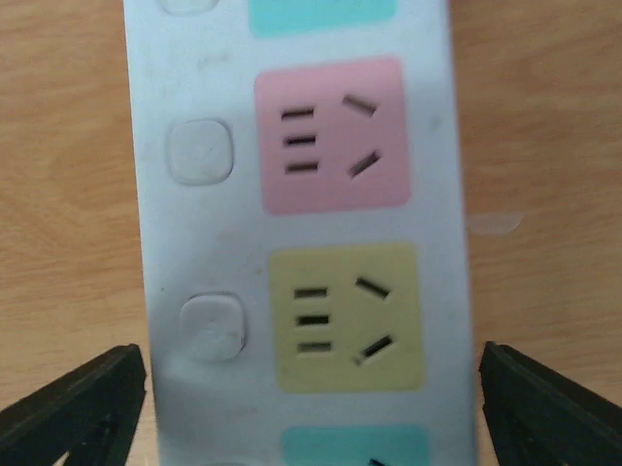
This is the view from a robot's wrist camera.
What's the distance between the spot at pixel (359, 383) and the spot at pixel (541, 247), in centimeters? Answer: 7.0 cm.
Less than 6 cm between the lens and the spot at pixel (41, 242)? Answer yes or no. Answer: No.
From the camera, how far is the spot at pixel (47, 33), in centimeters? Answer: 13.0 cm.
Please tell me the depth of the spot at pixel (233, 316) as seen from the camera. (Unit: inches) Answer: 3.5 in.
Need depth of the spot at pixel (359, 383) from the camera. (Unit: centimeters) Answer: 8.7 cm.
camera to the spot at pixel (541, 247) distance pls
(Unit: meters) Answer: 0.113 m.
